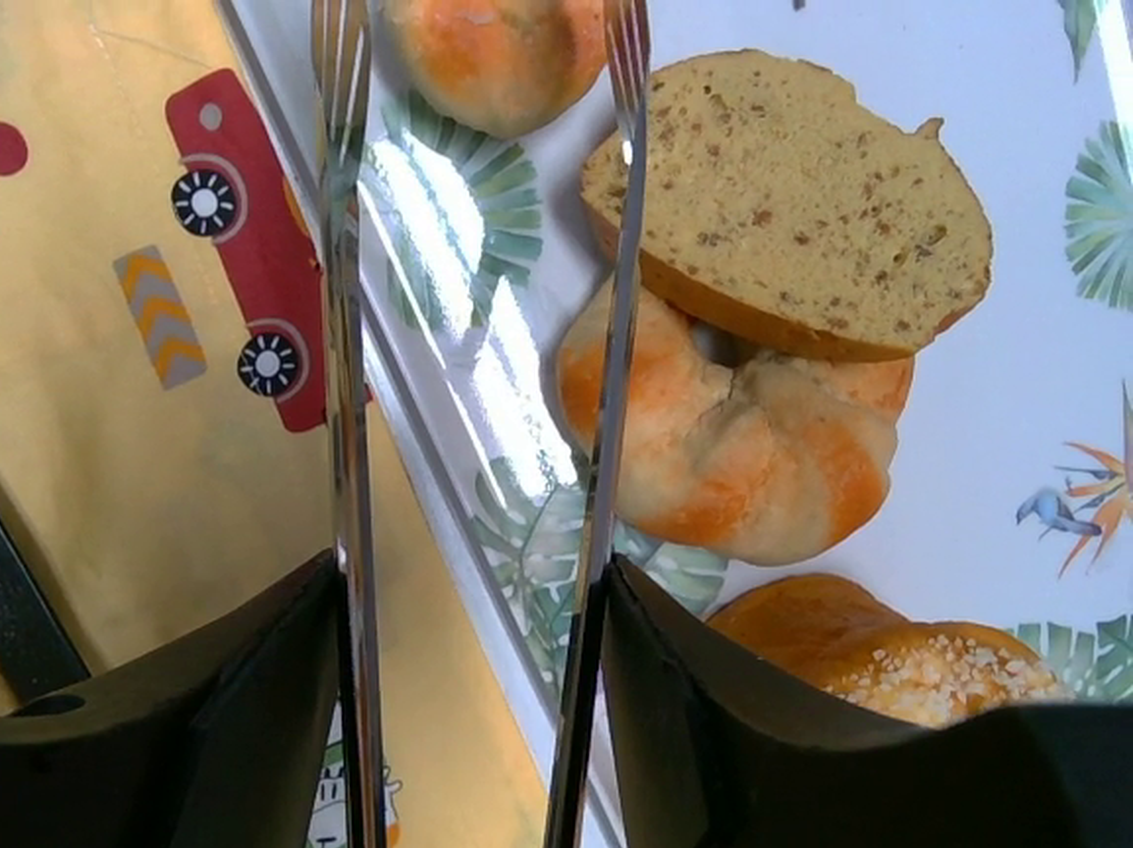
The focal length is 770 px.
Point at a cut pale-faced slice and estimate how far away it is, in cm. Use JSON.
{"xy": [802, 197], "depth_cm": 21.0}
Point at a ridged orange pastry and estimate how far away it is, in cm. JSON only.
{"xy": [741, 444], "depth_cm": 21.8}
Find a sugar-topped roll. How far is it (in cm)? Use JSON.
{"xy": [898, 658], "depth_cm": 20.7}
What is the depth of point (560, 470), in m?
0.255
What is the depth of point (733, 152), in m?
0.215
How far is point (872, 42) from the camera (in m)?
0.255
